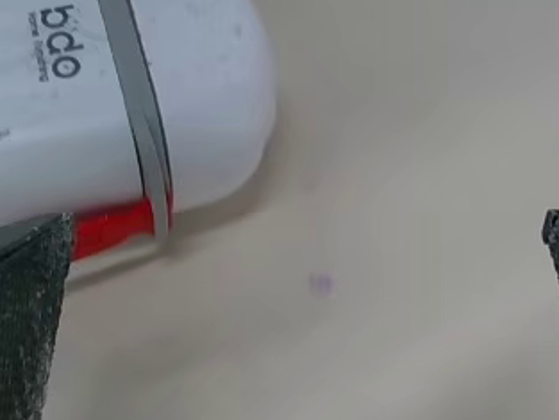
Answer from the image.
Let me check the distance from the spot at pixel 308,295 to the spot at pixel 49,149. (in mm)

around 70 mm

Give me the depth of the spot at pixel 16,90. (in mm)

around 135 mm

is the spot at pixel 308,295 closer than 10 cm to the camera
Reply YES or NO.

NO

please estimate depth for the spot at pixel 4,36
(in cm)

around 14.0 cm

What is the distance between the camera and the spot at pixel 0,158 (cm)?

around 13.2 cm

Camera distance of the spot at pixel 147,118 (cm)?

around 13.9 cm

